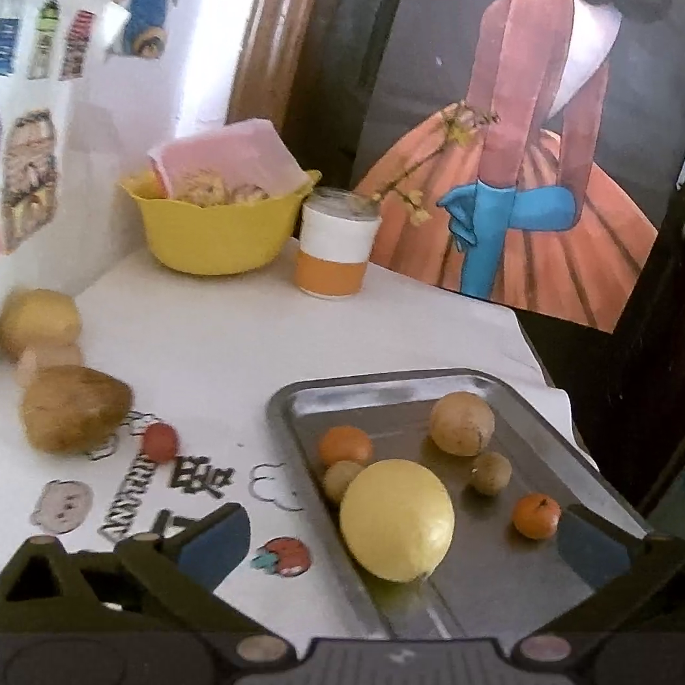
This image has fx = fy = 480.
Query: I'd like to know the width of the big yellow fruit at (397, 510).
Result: 5.6 cm, roughly.
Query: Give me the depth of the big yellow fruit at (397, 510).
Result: 22.1 cm from the camera.
